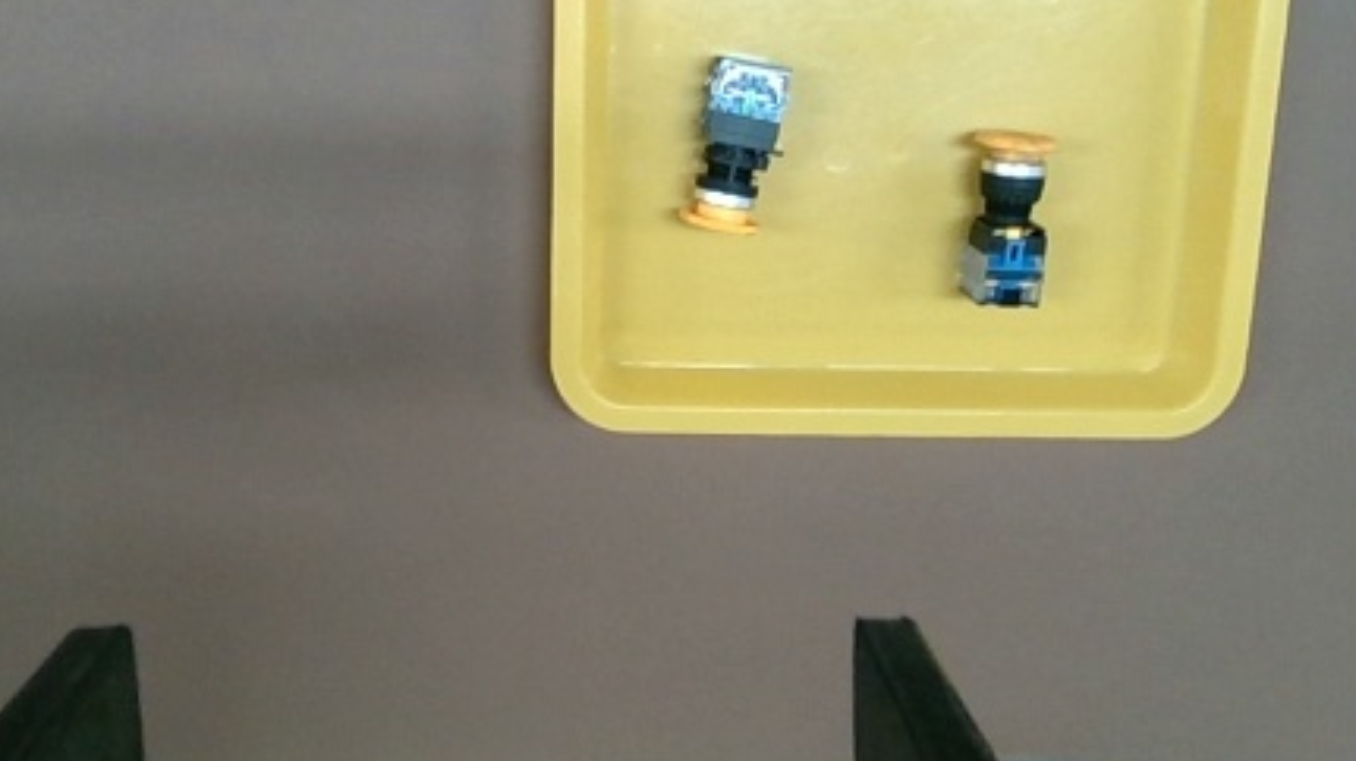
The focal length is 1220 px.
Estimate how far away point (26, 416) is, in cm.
61.0
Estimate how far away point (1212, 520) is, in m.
0.622
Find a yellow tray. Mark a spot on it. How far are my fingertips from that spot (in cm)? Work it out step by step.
Where the fingertips would meet: at (496, 643), depth ≈ 16.4 cm
Yellow tray: at (1105, 14), depth ≈ 57.6 cm
Ahead = object depth - fingertip depth = 57.6 - 16.4 = 41.2 cm
Right of the fingertips ≈ 26.2 cm
Down from the fingertips ≈ -14.8 cm
Total distance = √(ahead² + right² + down²) = √(41.2² + 26.2² + (-14.8)²) = 51.0 cm
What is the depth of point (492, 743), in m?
0.645
